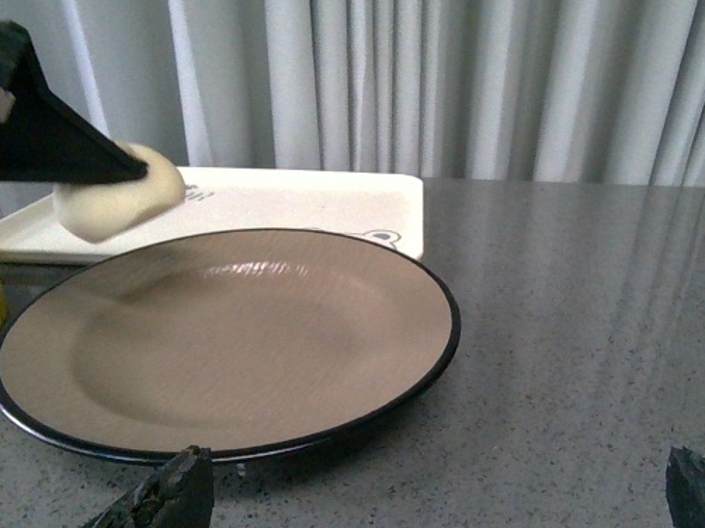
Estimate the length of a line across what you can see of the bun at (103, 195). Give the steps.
Actual size ≈ 6.5 cm
Edges: (58, 218), (170, 162)
Size in pixels = √((170 − 58)² + (218 − 162)²) = 125 px
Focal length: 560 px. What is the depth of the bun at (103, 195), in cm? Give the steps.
Depth = focal length × actual size / size in pixels = 560 × 6.5 / 125 = 29.1 cm
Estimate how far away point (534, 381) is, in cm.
32.2
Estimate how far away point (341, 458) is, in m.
0.261
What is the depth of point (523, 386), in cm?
31.7
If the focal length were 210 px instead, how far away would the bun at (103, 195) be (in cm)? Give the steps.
Depth = focal length × actual size / size in pixels = 210 × 6.5 / 125 = 10.9 cm
